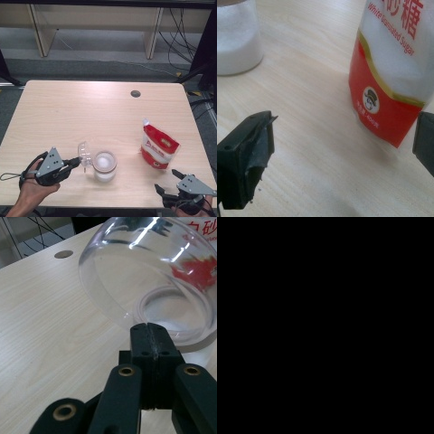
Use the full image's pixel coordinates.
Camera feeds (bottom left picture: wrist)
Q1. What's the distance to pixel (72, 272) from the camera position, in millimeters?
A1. 448

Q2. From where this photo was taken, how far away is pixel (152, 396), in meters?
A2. 0.081

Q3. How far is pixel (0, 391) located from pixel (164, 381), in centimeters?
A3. 23.4

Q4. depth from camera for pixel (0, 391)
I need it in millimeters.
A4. 248

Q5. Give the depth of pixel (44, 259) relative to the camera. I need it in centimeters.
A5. 52.3

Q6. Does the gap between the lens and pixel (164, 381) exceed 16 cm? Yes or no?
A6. No.

